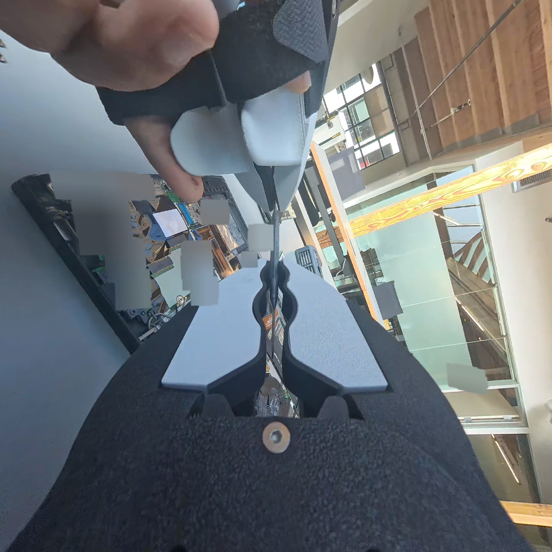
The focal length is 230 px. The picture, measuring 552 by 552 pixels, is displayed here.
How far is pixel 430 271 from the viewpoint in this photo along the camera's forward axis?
382.3 cm

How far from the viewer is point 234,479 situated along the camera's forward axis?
43 millimetres

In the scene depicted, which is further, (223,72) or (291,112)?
(291,112)

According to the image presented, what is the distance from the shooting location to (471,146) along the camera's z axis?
179.49 inches

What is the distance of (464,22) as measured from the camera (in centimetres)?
378.1

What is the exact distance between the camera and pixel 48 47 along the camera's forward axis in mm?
80

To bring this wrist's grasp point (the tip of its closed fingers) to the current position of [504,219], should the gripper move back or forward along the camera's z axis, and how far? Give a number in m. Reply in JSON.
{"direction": "forward", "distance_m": 3.052}

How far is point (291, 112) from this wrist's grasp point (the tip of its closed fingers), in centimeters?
7.8

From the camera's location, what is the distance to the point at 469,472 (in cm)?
4.8

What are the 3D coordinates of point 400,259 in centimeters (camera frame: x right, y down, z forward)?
(212.1, -28.1, 393.3)

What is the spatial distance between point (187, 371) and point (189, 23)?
0.342 ft

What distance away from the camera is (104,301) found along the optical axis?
0.134 meters

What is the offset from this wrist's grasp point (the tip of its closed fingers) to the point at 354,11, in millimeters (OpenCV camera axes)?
(1420, -4777, 4053)

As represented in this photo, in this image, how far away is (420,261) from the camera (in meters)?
3.824

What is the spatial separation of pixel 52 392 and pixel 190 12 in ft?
0.529

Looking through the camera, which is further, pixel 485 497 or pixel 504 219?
pixel 504 219

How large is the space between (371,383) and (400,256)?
4.396 metres

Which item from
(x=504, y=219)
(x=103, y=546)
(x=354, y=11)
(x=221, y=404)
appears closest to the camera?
(x=103, y=546)

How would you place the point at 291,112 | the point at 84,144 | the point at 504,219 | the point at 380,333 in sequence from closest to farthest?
1. the point at 380,333
2. the point at 291,112
3. the point at 84,144
4. the point at 504,219

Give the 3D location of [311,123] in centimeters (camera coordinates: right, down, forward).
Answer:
(1.9, -8.0, 12.1)

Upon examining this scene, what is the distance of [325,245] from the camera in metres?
2.722

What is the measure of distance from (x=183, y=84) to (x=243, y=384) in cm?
11.6

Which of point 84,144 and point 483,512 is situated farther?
point 84,144

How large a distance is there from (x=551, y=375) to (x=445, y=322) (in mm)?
1658

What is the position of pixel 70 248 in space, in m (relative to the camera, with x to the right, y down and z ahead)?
(-0.111, -0.015, 0.125)

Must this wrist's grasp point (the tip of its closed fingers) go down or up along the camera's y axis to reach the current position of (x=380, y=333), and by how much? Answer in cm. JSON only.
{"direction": "down", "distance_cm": 2.8}

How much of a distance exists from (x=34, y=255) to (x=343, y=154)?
8.609 feet
